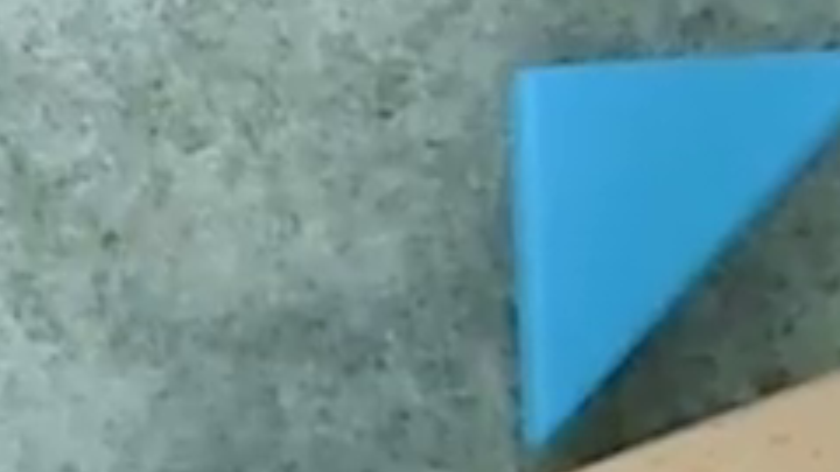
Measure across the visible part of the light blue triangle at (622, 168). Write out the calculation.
Real size ≈ 2.4 cm
Opposite edges: (518, 72), (716, 255)
Size in pixels = √((716 − 518)² + (255 − 72)²) = 270 px
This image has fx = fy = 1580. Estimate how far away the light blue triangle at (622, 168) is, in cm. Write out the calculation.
Depth = focal length × real size / size in pixels = 1580 × 2.4 / 270 = 14.0 cm
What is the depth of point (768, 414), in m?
0.139
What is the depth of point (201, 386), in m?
0.157
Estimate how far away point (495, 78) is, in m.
0.155
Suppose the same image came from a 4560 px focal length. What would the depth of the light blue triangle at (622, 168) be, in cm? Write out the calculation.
Depth = focal length × real size / size in pixels = 4560 × 2.4 / 270 = 40.5 cm
